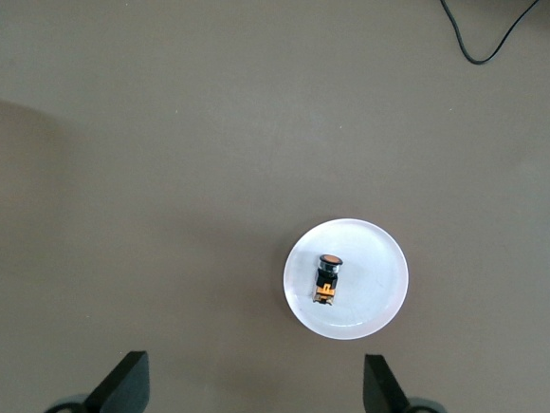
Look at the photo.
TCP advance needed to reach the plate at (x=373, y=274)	0.39 m
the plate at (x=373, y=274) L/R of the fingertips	right
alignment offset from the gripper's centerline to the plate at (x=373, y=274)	right 0.15 m and down 0.05 m
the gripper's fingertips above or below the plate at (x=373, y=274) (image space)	below
